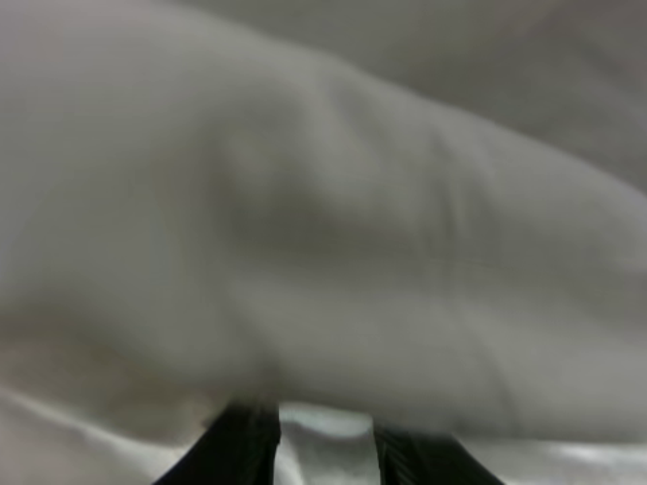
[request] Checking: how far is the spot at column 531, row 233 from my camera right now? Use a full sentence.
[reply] The distance between the lens and the spot at column 531, row 233 is 7.6 centimeters.
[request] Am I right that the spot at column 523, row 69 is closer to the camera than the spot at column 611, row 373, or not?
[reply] Yes.
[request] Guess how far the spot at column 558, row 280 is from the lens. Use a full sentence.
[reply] From the viewpoint of this photo, the spot at column 558, row 280 is 8.1 centimeters away.
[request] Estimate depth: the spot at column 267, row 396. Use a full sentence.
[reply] The z-distance from the camera to the spot at column 267, row 396 is 9.7 centimeters.
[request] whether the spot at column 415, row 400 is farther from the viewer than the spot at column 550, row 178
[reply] Yes.
